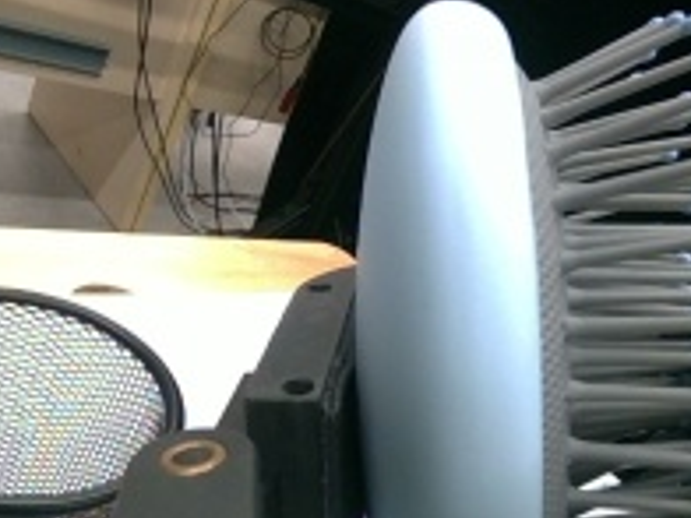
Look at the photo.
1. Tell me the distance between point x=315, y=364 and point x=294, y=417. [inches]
0.3 in.
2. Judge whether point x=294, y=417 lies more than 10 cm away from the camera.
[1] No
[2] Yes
1
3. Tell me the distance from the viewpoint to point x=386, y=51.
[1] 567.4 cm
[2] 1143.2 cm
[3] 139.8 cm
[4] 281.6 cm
3
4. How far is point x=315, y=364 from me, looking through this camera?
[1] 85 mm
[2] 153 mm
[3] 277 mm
1
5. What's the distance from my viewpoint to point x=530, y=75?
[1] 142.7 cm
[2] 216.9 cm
1
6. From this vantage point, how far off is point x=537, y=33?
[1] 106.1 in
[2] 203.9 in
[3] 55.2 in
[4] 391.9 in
3
